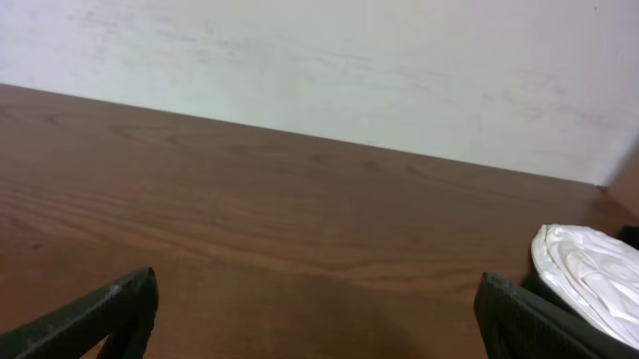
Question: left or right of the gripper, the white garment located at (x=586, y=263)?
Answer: Compared with the jaws, the white garment is off to the right.

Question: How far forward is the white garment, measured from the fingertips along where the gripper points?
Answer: Looking down the gripper's axis, the fingertips are behind the white garment by 21.6 centimetres.

